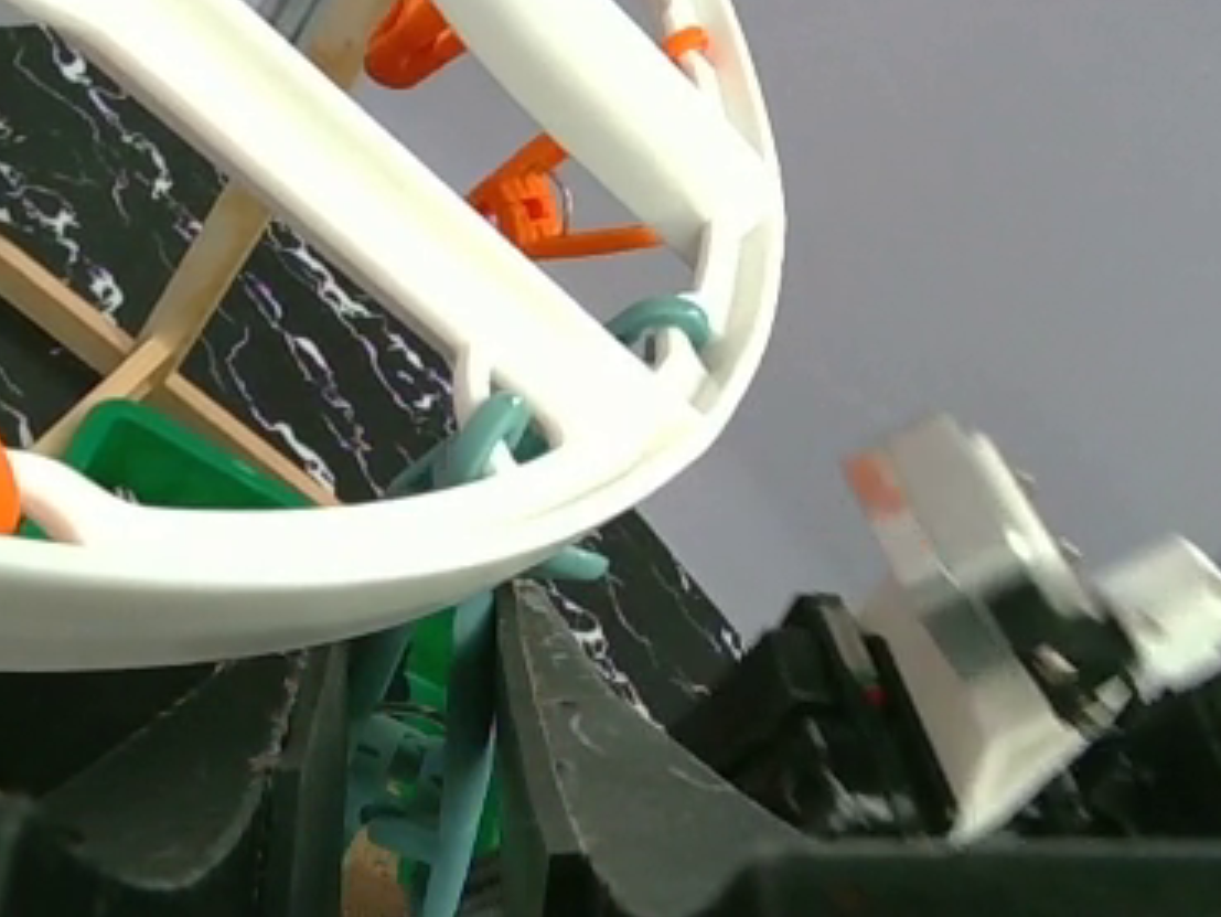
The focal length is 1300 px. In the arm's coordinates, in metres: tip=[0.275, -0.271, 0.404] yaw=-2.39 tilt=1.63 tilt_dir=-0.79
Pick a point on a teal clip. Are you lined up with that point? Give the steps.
Teal clip: at (471, 746)
Where the gripper would land if lowered straight down: (431, 612)
Gap right in the image ≈ 0.002 m
Gap up in the image ≈ -0.020 m
Image right, in the arm's axes = (cos(yaw), sin(yaw)) = (cos(-2.39), sin(-2.39)) = (-0.731, -0.683)
Image up, in the arm's axes = (-sin(yaw), cos(yaw)) = (0.683, -0.731)
Move = gap right * image right + gap up * image up = 0.002 * (-0.731, -0.683) + (-0.020) * (0.683, -0.731) = (-0.015, 0.013) m
Goal = tip + move = (0.275, -0.271) + (-0.015, 0.013) = (0.260, -0.258) m
Distance to move = sqrt((-0.015)^2 + 0.013^2) = 0.01985 m
Lined up (within 0.02 m)? 0.01985 < 0.02, so yes
